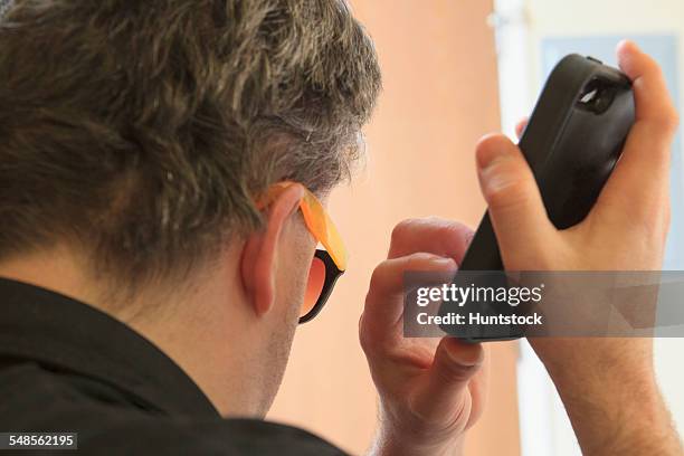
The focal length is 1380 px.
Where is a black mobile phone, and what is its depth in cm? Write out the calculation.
Location: (561, 159)
Edge pixels: (467, 338), (610, 67)
Apparent span = √((610 − 467)² + (338 − 67)²) = 306 px
Physical span ≈ 12.5 cm
Distance = focal length × physical span ÷ apparent span = 1380 × 12.5 ÷ 306 = 56.4 cm
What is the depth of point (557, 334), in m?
0.56
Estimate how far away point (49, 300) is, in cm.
51.7
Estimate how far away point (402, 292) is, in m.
0.69
